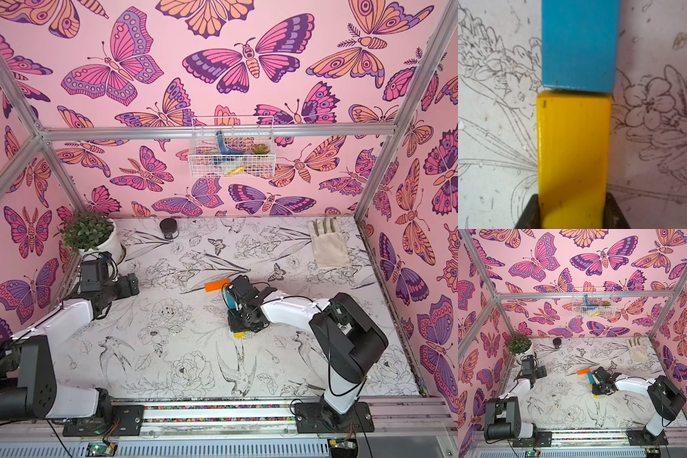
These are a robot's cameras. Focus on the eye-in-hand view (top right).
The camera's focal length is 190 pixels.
Query: Give me the depth of the yellow bar at pixel <573, 143>.
Result: 7.7 centimetres
Query: How much more distant than the surface at <636, 139> is the surface at <486, 142>?
Result: 2.3 centimetres
Query: For this image, determine the depth of the surface at <635, 117>.
Result: 8.6 centimetres
Query: Estimate the distance from the camera to the surface at <534, 24>.
Result: 8.6 centimetres
Query: Tell me how far it is between the yellow bar at pixel <573, 143> and the surface at <638, 79>.
Result: 3.8 centimetres
Query: How far does the camera sit from the surface at <679, 121>?
Result: 8.2 centimetres
Query: How far are the surface at <635, 117> and the surface at <636, 139> from each other?
Result: 1.0 centimetres
Query: Estimate the distance from the camera to the surface at <673, 134>.
Result: 8.4 centimetres
